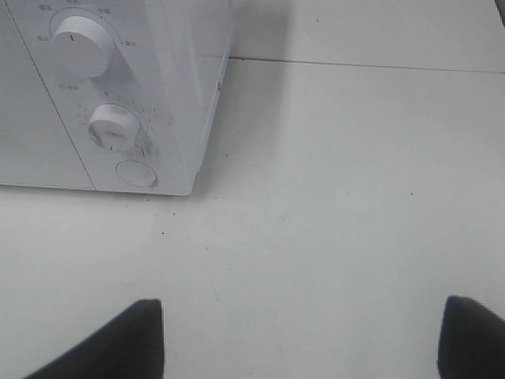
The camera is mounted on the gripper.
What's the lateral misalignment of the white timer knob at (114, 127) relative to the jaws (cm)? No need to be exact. Probably 14 centimeters to the left.
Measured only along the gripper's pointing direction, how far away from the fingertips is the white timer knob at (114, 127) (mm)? 269 millimeters.
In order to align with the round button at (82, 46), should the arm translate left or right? Going by the photo, left.
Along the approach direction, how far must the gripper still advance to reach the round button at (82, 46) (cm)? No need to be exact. The round button at (82, 46) is 23 centimeters ahead.
